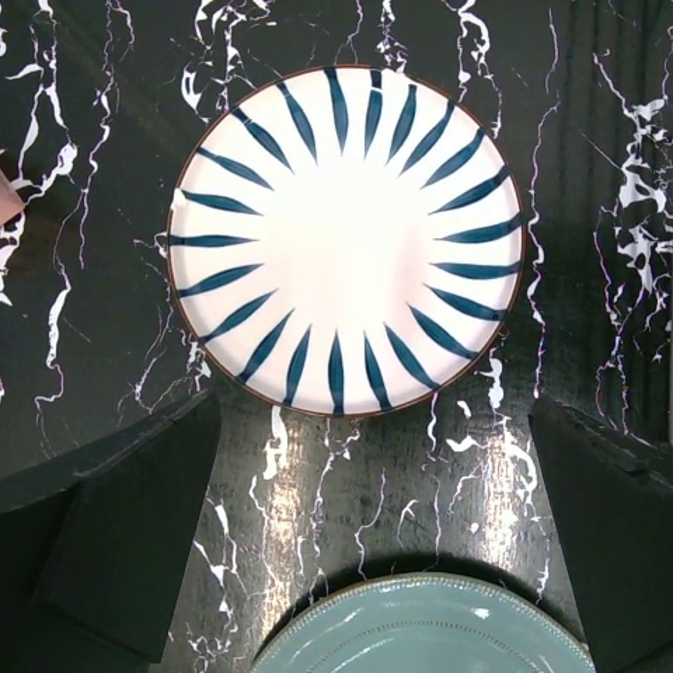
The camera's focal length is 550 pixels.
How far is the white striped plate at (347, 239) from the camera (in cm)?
31.6
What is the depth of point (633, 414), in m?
0.313
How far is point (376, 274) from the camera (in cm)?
31.9
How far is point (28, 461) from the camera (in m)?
0.325
